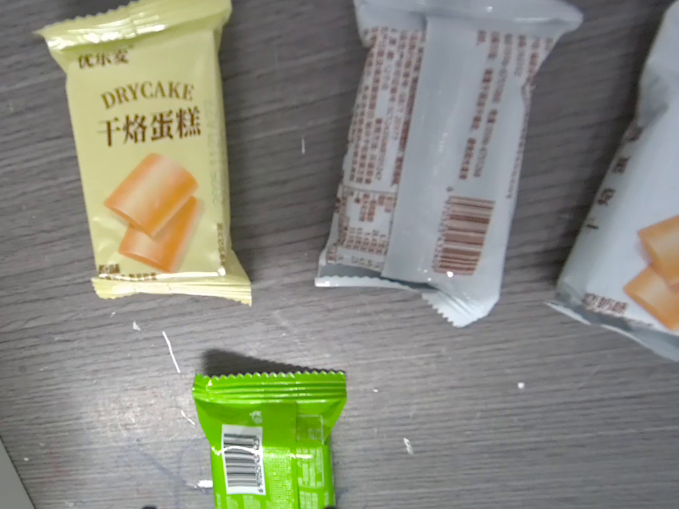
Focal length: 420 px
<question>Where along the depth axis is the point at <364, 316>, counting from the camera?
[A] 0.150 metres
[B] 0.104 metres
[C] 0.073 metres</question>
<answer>A</answer>
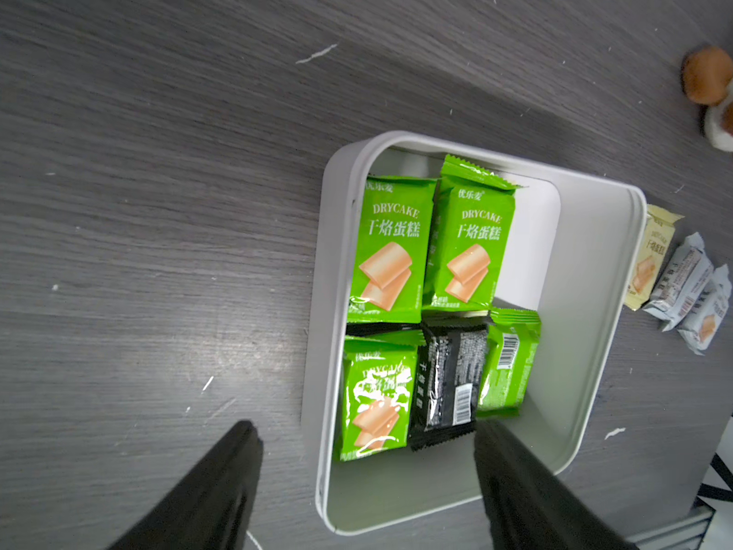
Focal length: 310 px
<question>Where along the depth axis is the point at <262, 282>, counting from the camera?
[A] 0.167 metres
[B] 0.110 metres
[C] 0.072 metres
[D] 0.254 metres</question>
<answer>A</answer>
